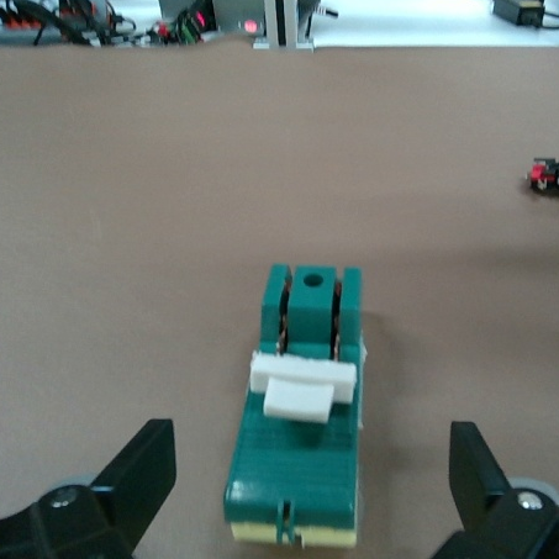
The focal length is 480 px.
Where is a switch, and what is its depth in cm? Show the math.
Position in the image: (301, 428)
Edge pixels: (245, 402), (361, 408)
Span in the image = √((361 − 245)² + (408 − 402)²) = 116 px
Real span ≈ 4.3 cm
Depth = focal length × real span ÷ span in the image = 480 × 4.3 ÷ 116 = 17.8 cm
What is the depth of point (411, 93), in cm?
51.5
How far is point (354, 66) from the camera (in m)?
0.584
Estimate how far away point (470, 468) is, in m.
0.124
